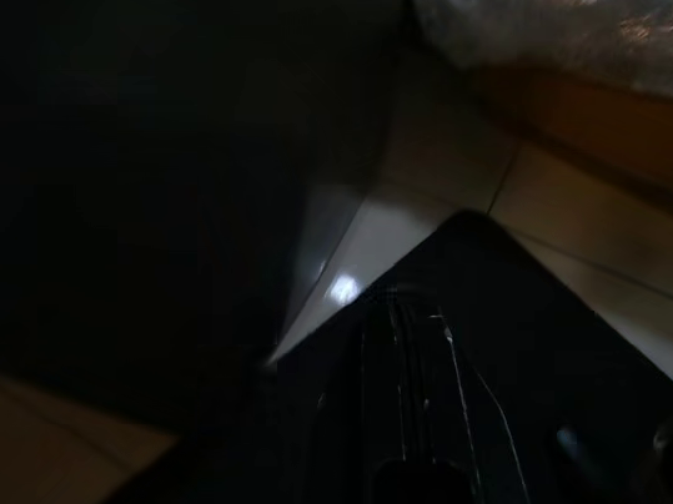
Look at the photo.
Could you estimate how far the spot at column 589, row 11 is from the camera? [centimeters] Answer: 45.8 centimeters
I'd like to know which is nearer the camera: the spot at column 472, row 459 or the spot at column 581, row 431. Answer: The spot at column 472, row 459
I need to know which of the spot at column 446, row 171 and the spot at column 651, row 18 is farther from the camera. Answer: The spot at column 446, row 171
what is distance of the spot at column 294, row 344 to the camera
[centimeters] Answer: 67.0 centimeters
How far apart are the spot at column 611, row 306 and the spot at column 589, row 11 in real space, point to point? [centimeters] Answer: 41.4 centimeters
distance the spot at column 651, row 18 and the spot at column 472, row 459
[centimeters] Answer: 53.4 centimeters
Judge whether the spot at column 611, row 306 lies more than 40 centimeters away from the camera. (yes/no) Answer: Yes
